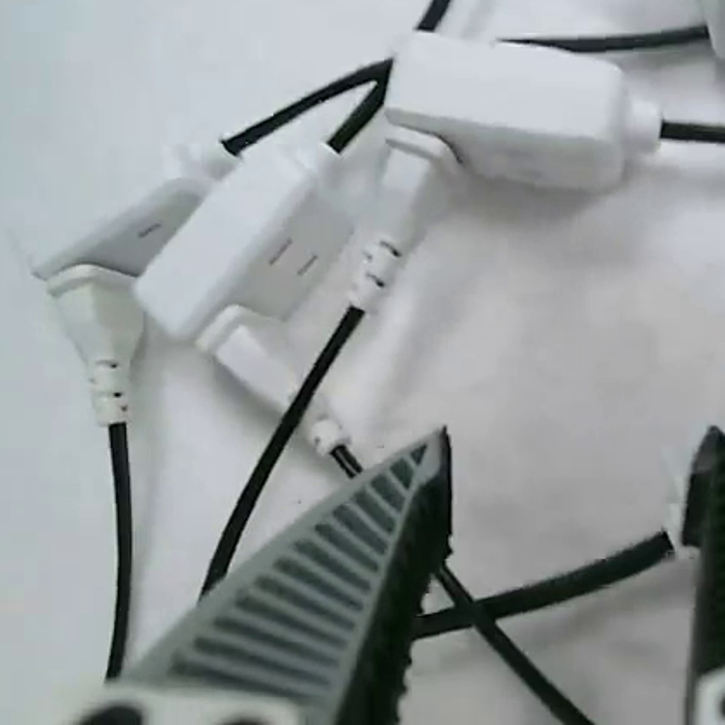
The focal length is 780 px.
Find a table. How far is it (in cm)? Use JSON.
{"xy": [667, 345], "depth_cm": 14.7}
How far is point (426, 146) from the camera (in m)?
0.15
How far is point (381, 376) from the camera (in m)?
0.16
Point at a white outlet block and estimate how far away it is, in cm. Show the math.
Location: (513, 113)
Edges: (390, 91), (658, 139)
Apparent span = sqrt((658 - 390)^2 + (139 - 91)^2) = 272 px
True span: about 5.1 cm
Depth = focal length * true span / apparent span = 780 * 5.1 / 272 = 14.6 cm
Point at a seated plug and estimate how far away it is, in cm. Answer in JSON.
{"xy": [407, 189], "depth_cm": 15.4}
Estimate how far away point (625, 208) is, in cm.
15.0
